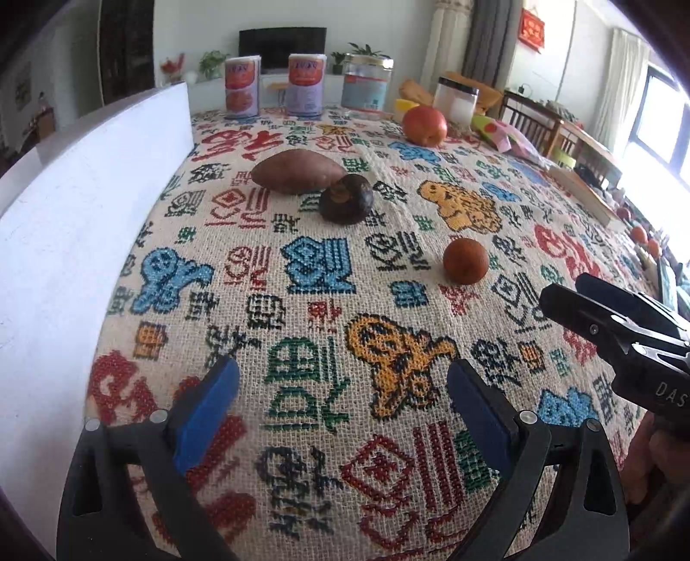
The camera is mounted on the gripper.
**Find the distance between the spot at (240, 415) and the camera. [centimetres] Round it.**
I'd estimate 10 cm.

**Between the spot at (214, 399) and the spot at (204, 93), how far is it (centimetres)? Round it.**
Roughly 301 cm.

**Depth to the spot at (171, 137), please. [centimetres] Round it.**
About 21 cm from the camera.

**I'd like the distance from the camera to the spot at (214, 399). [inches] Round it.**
Roughly 3 in from the viewpoint.

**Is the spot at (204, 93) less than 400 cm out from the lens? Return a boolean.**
True

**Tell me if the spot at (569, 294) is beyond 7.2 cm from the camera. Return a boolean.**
True

